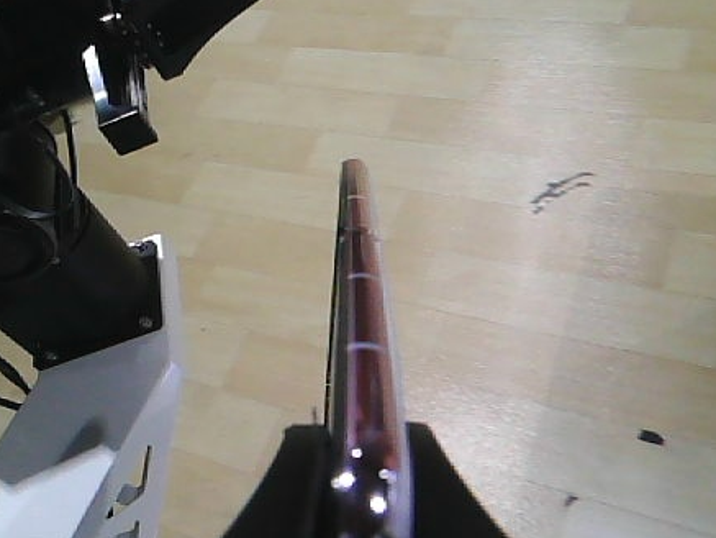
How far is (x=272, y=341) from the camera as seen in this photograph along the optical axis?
144.8 centimetres

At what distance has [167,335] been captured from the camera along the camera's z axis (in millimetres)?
568

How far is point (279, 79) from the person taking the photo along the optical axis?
1874 mm

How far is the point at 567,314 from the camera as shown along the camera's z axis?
135.9 centimetres

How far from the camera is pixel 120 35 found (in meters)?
0.381

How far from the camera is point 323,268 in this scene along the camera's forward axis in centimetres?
152.9

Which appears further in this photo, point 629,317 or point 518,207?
point 518,207

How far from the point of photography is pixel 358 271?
14.4cm

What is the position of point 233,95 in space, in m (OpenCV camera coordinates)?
(-0.284, -0.397, 1.882)

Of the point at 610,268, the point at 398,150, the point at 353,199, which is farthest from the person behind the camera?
the point at 398,150

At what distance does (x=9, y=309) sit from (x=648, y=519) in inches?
37.54

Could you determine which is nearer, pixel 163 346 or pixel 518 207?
pixel 163 346

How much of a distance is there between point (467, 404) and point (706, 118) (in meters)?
0.711

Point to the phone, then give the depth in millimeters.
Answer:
(359, 294), 139 millimeters

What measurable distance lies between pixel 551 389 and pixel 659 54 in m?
0.767

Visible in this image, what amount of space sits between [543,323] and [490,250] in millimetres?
183

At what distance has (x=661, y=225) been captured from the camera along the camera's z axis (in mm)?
1412

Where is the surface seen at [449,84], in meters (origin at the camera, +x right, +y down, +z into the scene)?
(0.197, -0.391, 1.737)
